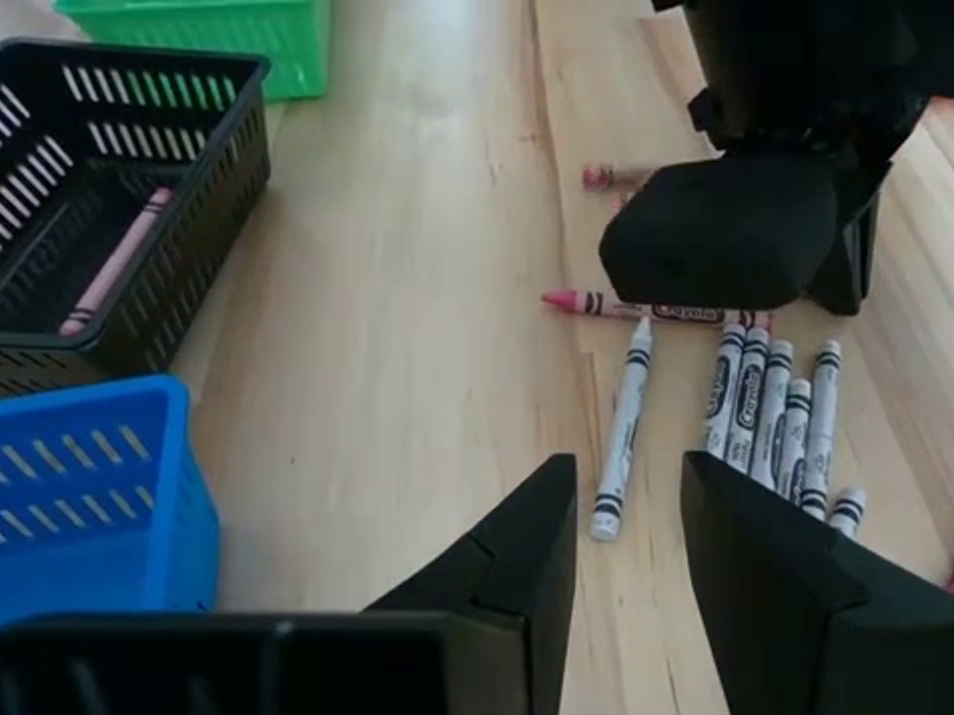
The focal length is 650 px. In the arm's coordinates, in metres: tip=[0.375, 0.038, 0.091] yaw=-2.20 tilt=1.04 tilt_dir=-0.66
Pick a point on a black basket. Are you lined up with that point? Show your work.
Black basket: pixel (59, 191)
Going straight down, the gripper lands at: (597, 646)
Error right in the picture ~ -0.233 m
Error up in the picture ~ 0.183 m
Picture right, in the arm's axes = (cos(yaw), sin(yaw)) = (cos(-2.20), sin(-2.20)) = (-0.589, -0.808)
Picture up, in the arm's axes = (-sin(yaw), cos(yaw)) = (0.808, -0.589)
Move = error right * picture right + error up * picture up = -0.233 * (-0.589, -0.808) + 0.183 * (0.808, -0.589) = (0.285, 0.080) m
Goal = tip + move = (0.375, 0.038) + (0.285, 0.080) = (0.660, 0.118) m
Length of the move = sqrt(0.285**2 + 0.080**2) = 0.296 m
Lined up (within 0.02 m)? 0.296 >= 0.02, so no
